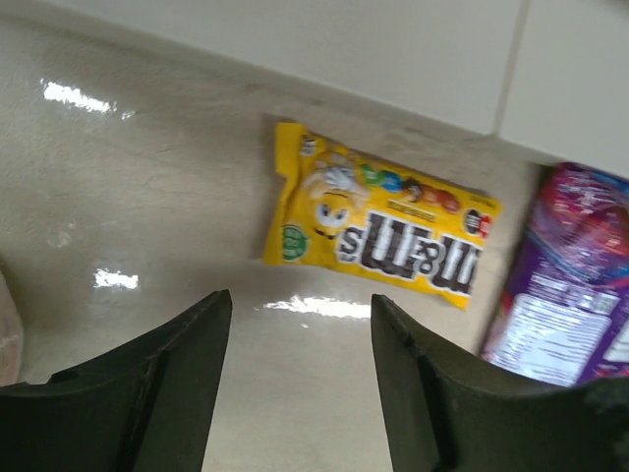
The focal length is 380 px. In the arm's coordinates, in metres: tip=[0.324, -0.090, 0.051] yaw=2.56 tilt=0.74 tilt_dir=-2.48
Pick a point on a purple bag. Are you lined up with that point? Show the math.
Purple bag: at (560, 326)
Spot straight below the gripper: (280, 278)
Gap right in the image: about 0.155 m
Gap up in the image: about -0.033 m
Image right, in the arm's axes = (cos(yaw), sin(yaw)) = (cos(2.56), sin(2.56)) = (-0.836, 0.549)
Image up, in the arm's axes = (-sin(yaw), cos(yaw)) = (-0.549, -0.836)
Move = gap right * image right + gap up * image up = 0.155 * (-0.836, 0.549) + (-0.033) * (-0.549, -0.836) = (-0.111, 0.113) m
Target = tip + move = (0.324, -0.090) + (-0.111, 0.113) = (0.213, 0.023) m
Distance to move = sqrt((-0.111)^2 + 0.113^2) = 0.158 m
Lined up (within 0.02 m)? 0.158 >= 0.02, so no
